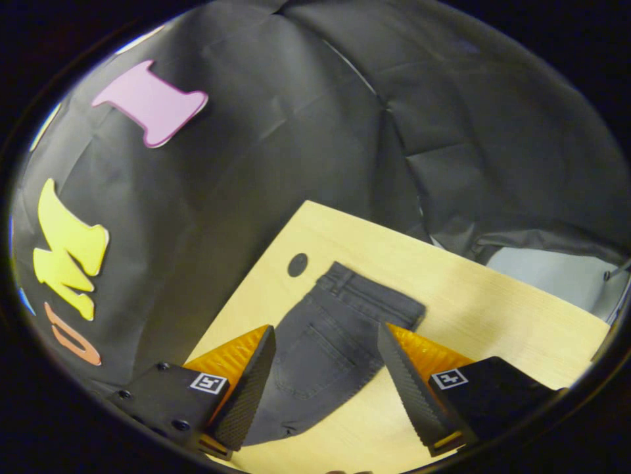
Along the camera's viewing axis, the spot at pixel (x=399, y=158) is 24.5 inches out.
The distance from the camera to the spot at pixel (x=303, y=392) is 7.9 inches.
Between the spot at pixel (x=323, y=291) and the spot at pixel (x=381, y=206), the distance is 17.9 inches.
The camera is separated from the spot at pixel (x=381, y=206) by 25.6 inches.
